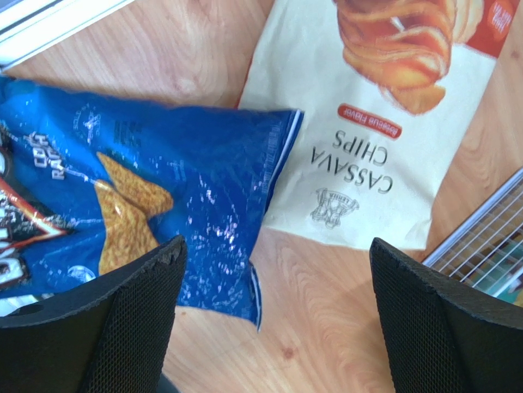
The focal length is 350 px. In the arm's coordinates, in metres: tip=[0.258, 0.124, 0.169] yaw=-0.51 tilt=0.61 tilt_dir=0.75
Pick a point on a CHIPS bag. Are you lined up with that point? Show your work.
CHIPS bag: at (74, 176)
Going straight down, the gripper lands at: (249, 188)
Offset right in the image ~ -0.117 m
Offset up in the image ~ 0.004 m
Image right, in the arm's axes = (cos(yaw), sin(yaw)) = (cos(-0.51), sin(-0.51)) = (0.873, -0.488)
Image up, in the arm's axes = (-sin(yaw), cos(yaw)) = (0.488, 0.873)
Move = offset right * image right + offset up * image up = -0.117 * (0.873, -0.488) + 0.004 * (0.488, 0.873) = (-0.100, 0.061) m
Target = tip + move = (0.258, 0.124) + (-0.100, 0.061) = (0.158, 0.185) m
Distance to move = sqrt((-0.100)**2 + 0.061**2) = 0.117 m
Lined up (within 0.02 m)? 0.117 >= 0.02, so no
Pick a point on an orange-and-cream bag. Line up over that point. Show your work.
Orange-and-cream bag: at (375, 63)
Going straight down, the gripper lands at: (249, 188)
Offset right in the image ~ 0.079 m
Offset up in the image ~ 0.080 m
Image right, in the arm's axes = (cos(yaw), sin(yaw)) = (cos(-0.51), sin(-0.51)) = (0.873, -0.488)
Image up, in the arm's axes = (-sin(yaw), cos(yaw)) = (0.488, 0.873)
Move = offset right * image right + offset up * image up = 0.079 * (0.873, -0.488) + 0.080 * (0.488, 0.873) = (0.108, 0.031) m
Target = tip + move = (0.258, 0.124) + (0.108, 0.031) = (0.366, 0.155) m
Distance to move = sqrt(0.108**2 + 0.031**2) = 0.112 m
Already lined up (within 0.02 m)? 0.112 >= 0.02, so no
